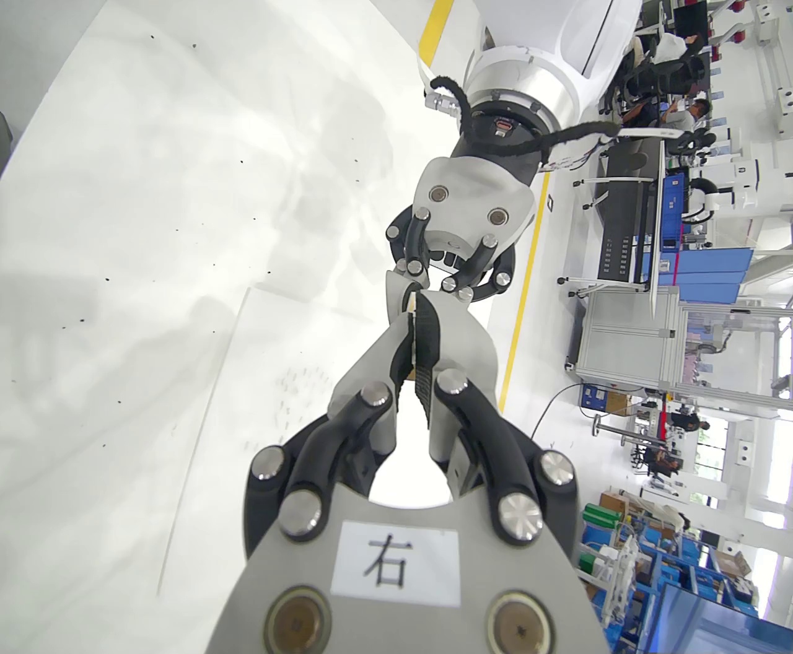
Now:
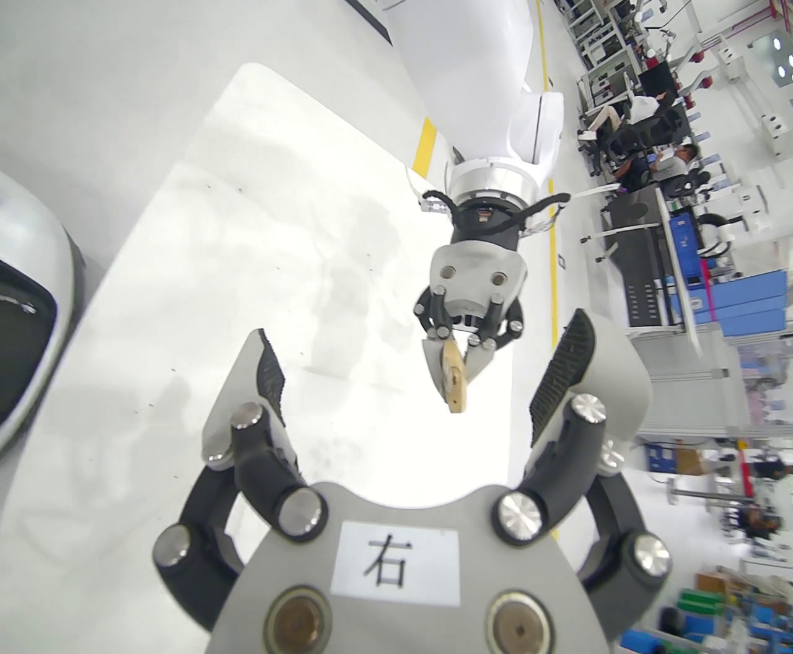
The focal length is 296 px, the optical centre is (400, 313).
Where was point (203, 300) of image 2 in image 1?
[142, 192]
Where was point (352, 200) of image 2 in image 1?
[339, 85]
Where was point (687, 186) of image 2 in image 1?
[690, 145]
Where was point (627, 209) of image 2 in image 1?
[626, 158]
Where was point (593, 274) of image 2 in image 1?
[576, 220]
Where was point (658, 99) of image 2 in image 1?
[687, 42]
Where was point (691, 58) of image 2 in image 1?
[731, 5]
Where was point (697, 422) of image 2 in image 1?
[634, 372]
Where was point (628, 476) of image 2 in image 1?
[560, 407]
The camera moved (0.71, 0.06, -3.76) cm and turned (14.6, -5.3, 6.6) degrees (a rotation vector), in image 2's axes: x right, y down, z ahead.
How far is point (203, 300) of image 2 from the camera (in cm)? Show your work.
Same point in image 1: (142, 192)
Lens distortion: too large to triangulate
Depth by eye: about 30.5 cm
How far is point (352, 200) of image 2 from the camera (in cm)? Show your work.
Same point in image 1: (339, 85)
Lens distortion: too large to triangulate
Depth by eye: about 44.6 cm
